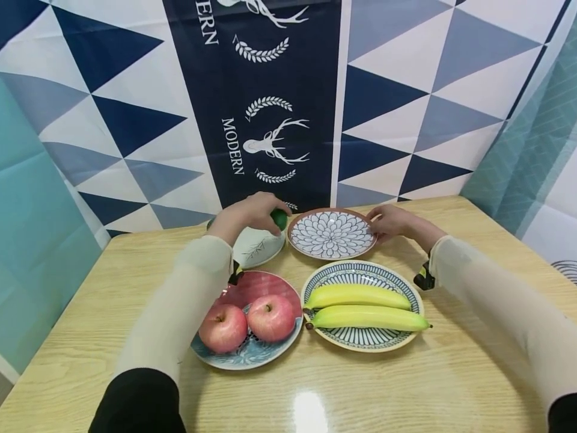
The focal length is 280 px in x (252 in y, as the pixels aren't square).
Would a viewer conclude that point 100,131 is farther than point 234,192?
No

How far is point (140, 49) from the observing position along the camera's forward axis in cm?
49.7

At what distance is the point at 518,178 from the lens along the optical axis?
71.5cm

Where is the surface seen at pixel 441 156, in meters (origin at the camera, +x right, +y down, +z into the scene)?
(0.357, -0.156, 0.696)

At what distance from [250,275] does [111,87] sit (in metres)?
0.497

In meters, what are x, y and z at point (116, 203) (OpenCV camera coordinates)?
(-0.453, -0.036, 0.721)

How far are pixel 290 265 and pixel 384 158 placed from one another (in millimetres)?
370

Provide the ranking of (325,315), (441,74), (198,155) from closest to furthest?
(325,315) → (441,74) → (198,155)

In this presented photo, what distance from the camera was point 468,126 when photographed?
643 millimetres

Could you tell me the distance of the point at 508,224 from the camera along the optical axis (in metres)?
0.784

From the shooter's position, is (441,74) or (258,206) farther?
(441,74)

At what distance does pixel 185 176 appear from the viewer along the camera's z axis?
27.39 inches

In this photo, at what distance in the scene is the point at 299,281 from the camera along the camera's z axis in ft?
1.971

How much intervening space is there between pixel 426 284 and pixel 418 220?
0.411 ft

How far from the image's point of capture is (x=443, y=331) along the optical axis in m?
0.485

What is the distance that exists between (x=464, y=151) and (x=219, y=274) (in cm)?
63.5

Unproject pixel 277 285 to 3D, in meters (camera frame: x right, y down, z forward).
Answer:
(-0.023, 0.153, 0.567)

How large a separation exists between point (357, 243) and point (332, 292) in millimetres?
182

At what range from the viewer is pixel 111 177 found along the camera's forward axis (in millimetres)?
660

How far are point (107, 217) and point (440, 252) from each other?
80.1 cm

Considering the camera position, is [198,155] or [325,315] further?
[198,155]

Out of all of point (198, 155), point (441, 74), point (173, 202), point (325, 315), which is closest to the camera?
point (325, 315)

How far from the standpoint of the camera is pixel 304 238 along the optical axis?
70.1 centimetres
